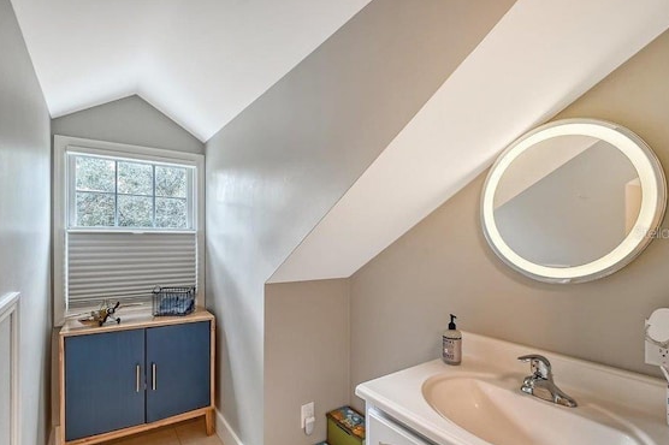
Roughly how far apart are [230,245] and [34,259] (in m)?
1.01

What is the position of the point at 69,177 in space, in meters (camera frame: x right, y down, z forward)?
(-1.85, -0.31, 2.28)

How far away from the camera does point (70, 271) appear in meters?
2.23

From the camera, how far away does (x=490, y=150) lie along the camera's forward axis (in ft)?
4.59

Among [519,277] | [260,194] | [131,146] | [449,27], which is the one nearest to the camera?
[449,27]

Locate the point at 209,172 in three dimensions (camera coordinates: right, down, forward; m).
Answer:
(-0.99, -0.39, 2.65)

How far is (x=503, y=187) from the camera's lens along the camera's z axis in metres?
1.42

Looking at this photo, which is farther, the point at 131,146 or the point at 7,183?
the point at 131,146

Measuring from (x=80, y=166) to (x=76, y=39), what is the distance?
3.78 ft

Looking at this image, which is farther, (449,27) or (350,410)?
(350,410)

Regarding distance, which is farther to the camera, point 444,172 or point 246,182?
point 246,182

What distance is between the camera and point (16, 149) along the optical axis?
123 centimetres

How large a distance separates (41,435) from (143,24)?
2.17 meters

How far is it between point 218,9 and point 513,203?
4.76ft

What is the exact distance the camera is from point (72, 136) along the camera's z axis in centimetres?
227

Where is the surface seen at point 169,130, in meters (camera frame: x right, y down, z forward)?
(-1.33, -0.73, 2.66)

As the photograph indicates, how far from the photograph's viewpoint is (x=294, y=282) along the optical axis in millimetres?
1863

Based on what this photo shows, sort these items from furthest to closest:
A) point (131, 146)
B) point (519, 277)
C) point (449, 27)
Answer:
point (131, 146) > point (519, 277) > point (449, 27)

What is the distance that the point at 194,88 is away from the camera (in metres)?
2.10

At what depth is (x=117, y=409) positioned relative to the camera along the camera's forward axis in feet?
6.58

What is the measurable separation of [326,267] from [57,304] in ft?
6.08

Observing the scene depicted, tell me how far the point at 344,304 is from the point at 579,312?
120cm

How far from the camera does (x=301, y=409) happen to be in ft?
6.17
